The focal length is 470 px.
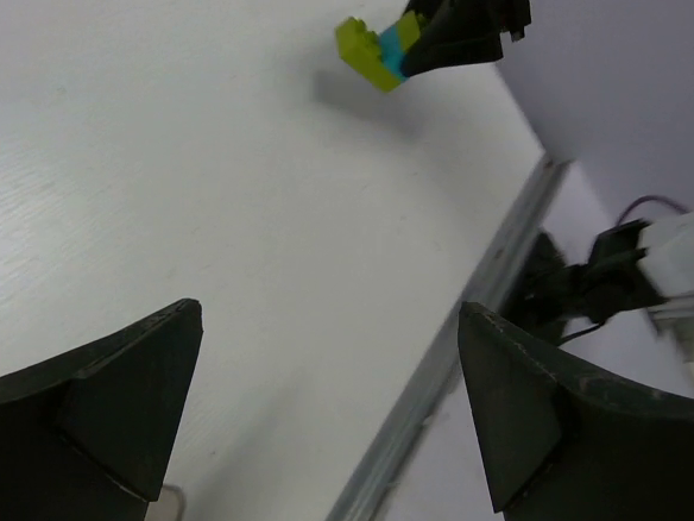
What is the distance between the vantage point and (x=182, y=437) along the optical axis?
0.968 feet

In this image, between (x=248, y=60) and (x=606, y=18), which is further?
(x=606, y=18)

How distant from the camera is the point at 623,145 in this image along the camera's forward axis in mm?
691

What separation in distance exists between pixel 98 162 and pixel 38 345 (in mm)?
118

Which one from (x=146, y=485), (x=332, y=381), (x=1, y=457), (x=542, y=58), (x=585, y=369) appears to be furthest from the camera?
(x=542, y=58)

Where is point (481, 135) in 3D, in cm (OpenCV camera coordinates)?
(17.2, -16.0, 59.4)

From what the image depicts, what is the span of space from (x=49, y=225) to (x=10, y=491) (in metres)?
0.25

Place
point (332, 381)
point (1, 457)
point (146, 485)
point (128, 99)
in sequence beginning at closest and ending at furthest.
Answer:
point (1, 457)
point (146, 485)
point (128, 99)
point (332, 381)

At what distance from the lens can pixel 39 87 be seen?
28.5 cm

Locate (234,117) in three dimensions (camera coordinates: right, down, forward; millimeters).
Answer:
(-90, -114, 370)

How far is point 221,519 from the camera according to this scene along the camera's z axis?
0.983 feet

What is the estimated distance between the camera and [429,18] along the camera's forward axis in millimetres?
371

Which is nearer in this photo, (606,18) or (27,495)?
(27,495)

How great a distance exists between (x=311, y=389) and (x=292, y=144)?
0.669 ft

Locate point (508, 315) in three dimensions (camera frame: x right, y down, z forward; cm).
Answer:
(18.6, 6.4, 54.0)

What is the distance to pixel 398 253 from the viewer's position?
45.3 cm

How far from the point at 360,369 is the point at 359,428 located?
0.05 meters

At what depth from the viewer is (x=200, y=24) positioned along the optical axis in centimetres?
36.7

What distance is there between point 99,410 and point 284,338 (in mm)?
267

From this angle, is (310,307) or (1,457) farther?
(310,307)

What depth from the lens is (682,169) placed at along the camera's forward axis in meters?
0.67

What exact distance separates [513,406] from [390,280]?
33.9cm

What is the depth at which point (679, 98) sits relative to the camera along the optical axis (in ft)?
2.03
